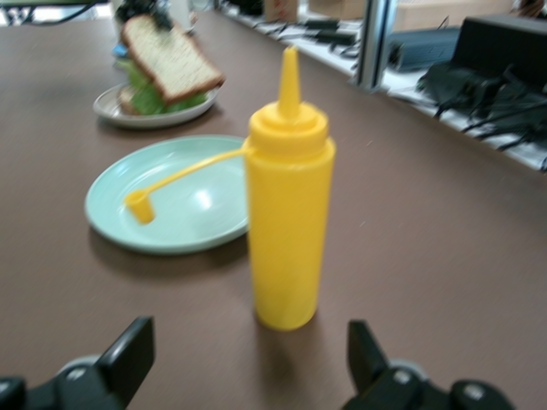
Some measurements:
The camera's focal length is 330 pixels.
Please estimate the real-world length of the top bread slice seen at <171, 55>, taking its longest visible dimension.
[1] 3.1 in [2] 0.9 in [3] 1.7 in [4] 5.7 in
4

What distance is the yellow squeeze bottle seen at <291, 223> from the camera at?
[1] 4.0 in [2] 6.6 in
2

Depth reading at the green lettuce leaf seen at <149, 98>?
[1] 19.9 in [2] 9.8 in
1

